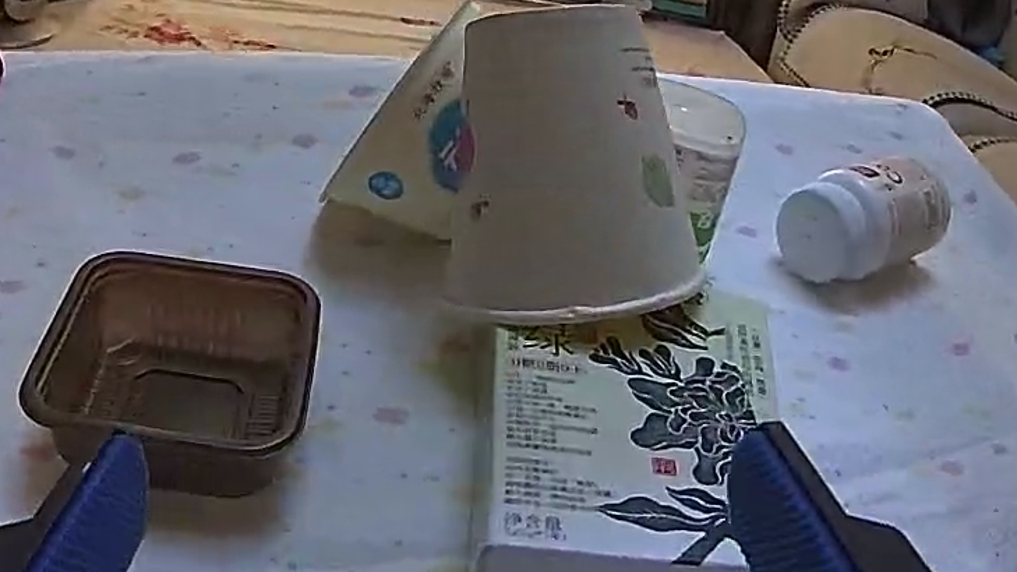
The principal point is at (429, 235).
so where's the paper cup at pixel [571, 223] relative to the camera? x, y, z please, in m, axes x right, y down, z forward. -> (0.038, 0.001, 0.227)
